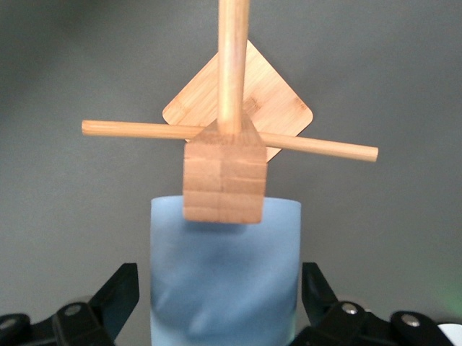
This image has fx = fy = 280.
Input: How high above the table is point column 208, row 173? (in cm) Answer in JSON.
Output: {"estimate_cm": 34.6}
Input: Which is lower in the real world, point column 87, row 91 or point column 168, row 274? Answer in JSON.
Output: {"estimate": "point column 87, row 91"}
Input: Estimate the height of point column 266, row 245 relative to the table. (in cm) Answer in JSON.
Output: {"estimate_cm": 31.2}
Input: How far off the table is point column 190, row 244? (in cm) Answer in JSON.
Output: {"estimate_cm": 31.5}
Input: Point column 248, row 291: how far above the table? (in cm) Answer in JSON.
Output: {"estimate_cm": 31.8}
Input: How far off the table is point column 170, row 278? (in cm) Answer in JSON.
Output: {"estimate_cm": 31.6}
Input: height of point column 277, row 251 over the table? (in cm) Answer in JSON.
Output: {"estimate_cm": 31.1}
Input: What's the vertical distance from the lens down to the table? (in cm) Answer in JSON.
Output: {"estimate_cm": 42.6}
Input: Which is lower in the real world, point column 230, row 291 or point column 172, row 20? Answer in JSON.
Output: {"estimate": "point column 172, row 20"}
